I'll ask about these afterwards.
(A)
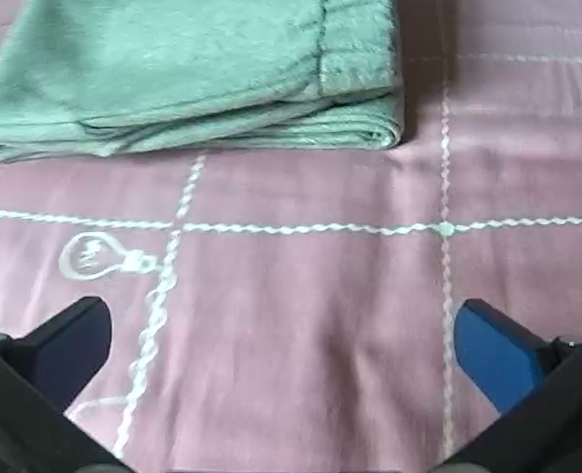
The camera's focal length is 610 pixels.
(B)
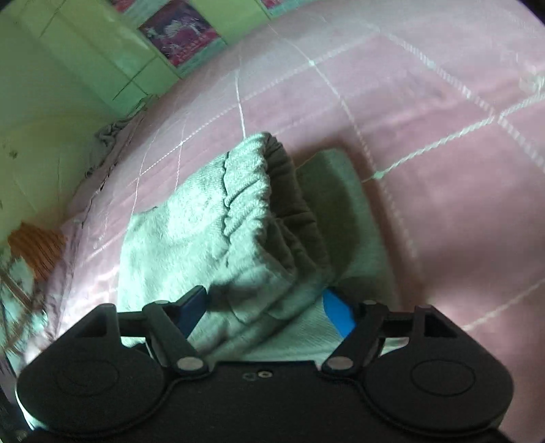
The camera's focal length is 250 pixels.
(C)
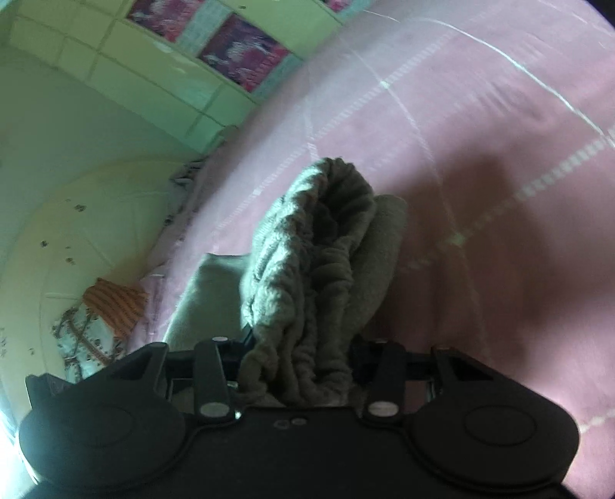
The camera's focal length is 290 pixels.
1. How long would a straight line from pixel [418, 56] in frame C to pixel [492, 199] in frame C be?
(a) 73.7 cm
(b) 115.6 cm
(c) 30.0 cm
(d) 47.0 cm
(c)
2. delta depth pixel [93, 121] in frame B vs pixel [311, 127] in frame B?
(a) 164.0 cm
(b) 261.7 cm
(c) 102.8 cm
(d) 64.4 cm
(c)
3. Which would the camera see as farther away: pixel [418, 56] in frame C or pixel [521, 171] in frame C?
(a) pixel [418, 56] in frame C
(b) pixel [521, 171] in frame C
(a)
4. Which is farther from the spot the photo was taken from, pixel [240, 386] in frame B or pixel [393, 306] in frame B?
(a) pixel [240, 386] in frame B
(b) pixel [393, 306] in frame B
(b)
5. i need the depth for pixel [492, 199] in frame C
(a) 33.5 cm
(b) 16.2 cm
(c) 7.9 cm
(b)
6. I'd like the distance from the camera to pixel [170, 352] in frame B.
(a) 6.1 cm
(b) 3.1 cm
(a)
